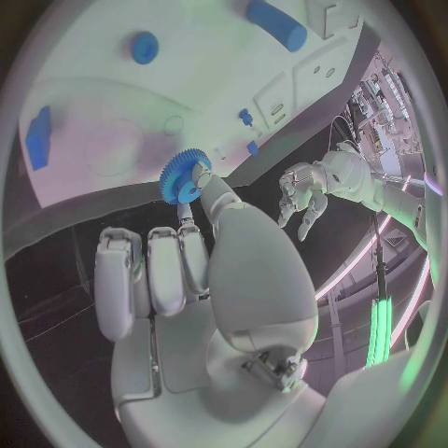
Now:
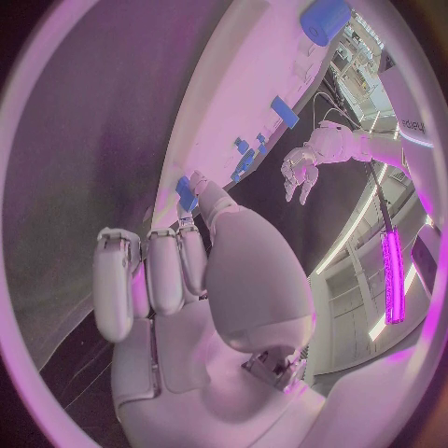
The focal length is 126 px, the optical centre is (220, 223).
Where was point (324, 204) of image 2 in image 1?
[315, 248]
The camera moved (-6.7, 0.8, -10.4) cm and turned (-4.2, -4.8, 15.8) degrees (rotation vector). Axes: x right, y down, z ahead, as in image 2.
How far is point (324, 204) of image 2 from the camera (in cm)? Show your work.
In image 1: (315, 248)
Lens distortion: too large to triangulate
Depth ≈ 98.5 cm
